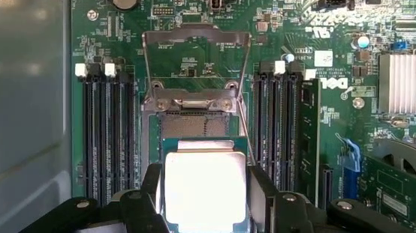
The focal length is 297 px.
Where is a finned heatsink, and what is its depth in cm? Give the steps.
Location: (401, 82)
Edges: (401, 54), (401, 114)
Size in pixels = 114 − 54 = 60 px
Physical size ≈ 4.2 cm
Depth = focal length × physical size / size in pixels = 297 × 4.2 / 60 = 20.8 cm
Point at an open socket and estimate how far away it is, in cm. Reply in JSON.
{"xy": [197, 122], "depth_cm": 21.4}
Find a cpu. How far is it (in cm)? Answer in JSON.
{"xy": [205, 189], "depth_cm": 13.5}
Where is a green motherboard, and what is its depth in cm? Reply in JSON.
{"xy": [168, 4], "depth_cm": 21.8}
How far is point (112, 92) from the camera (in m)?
0.217
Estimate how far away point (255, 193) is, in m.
0.125
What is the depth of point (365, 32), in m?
0.216
